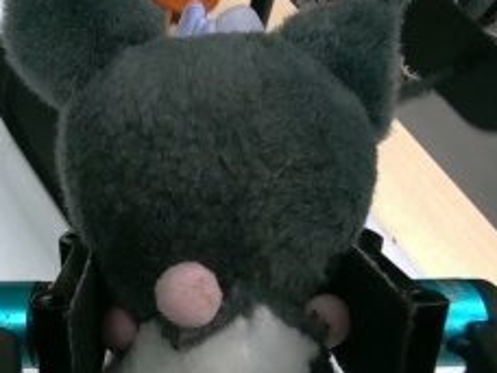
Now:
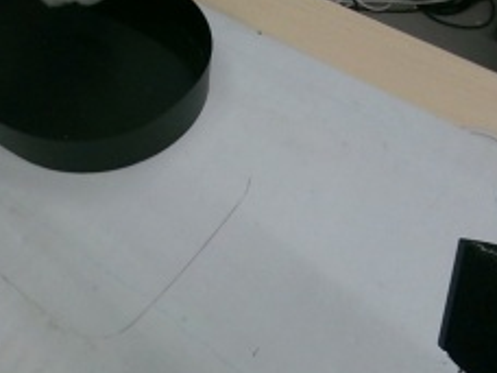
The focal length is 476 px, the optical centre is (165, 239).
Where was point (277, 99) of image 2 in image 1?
hidden
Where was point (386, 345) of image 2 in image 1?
out of view
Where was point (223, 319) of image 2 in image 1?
out of view
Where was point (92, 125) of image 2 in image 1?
hidden
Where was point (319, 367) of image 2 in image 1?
out of view
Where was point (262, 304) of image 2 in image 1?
out of view
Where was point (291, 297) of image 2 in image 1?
out of view
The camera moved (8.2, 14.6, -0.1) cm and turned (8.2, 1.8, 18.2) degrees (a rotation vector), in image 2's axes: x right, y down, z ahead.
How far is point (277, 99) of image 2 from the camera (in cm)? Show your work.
Same point in image 1: hidden, so can't triangulate
Depth by eye ≈ 30.5 cm
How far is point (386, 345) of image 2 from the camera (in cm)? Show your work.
Same point in image 1: out of view, so can't triangulate
Depth by eye ≈ 22.8 cm
